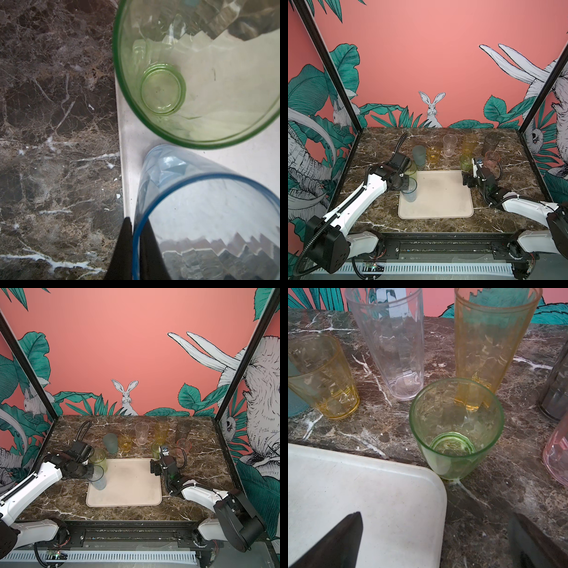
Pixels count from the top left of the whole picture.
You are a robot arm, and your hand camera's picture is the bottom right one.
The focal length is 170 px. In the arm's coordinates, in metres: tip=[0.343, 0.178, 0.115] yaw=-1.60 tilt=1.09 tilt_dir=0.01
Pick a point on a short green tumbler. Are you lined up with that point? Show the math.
Short green tumbler: at (455, 433)
Where the gripper would land if it went straight down: (439, 537)
Error right in the picture ~ 0.027 m
Error up in the picture ~ 0.117 m
Picture right, in the arm's axes = (cos(yaw), sin(yaw)) = (cos(-1.60), sin(-1.60)) = (-0.029, -1.000)
Picture up, in the arm's axes = (-sin(yaw), cos(yaw)) = (1.000, -0.029)
Move = error right * picture right + error up * picture up = 0.027 * (-0.029, -1.000) + 0.117 * (1.000, -0.029) = (0.116, -0.030) m
Target = tip + move = (0.343, 0.178) + (0.116, -0.030) = (0.459, 0.148) m
Distance to move = sqrt(0.116**2 + (-0.030)**2) = 0.120 m
Lined up (within 0.02 m)? 0.120 >= 0.02, so no
